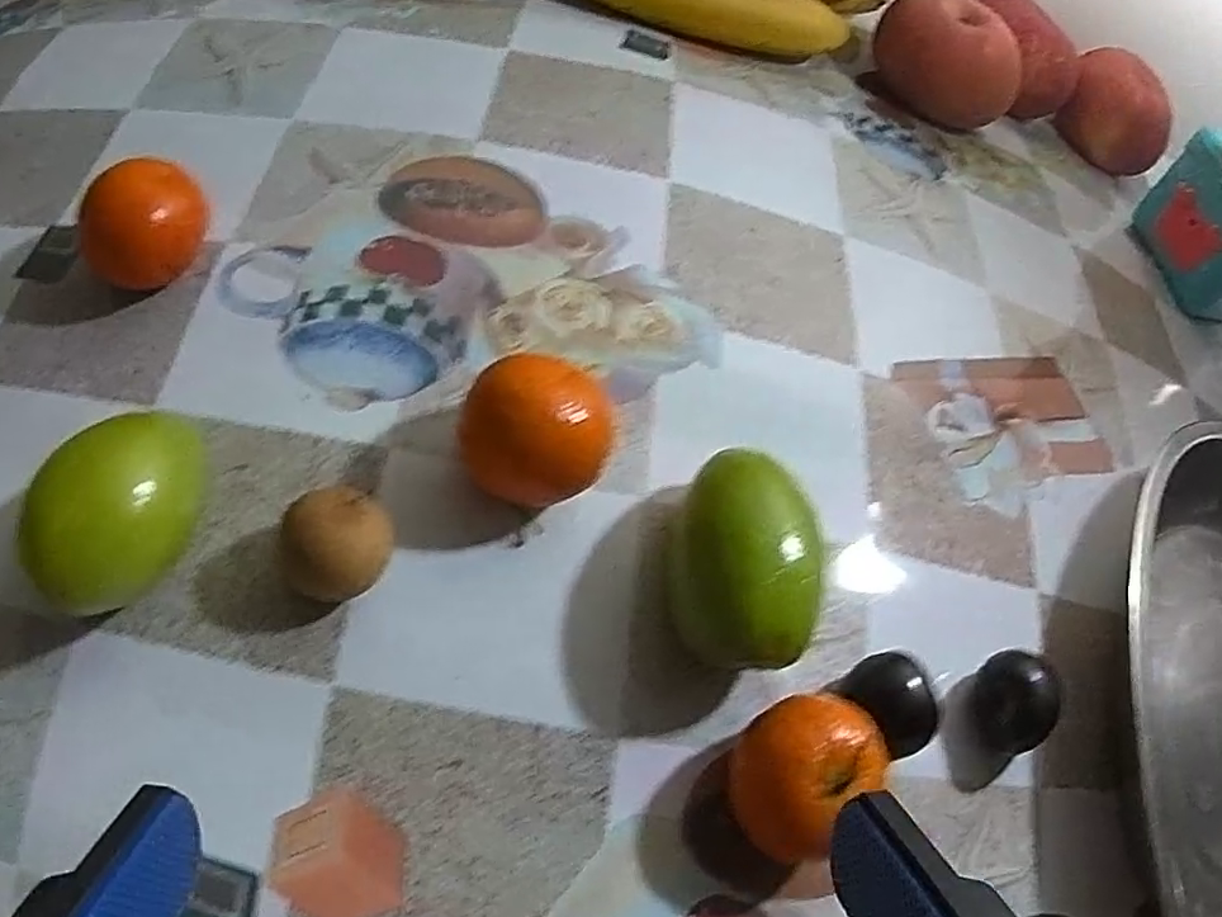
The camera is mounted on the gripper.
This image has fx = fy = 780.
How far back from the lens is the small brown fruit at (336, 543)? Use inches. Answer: approximately 6.3 in
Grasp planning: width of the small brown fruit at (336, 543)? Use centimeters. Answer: approximately 2.5 cm
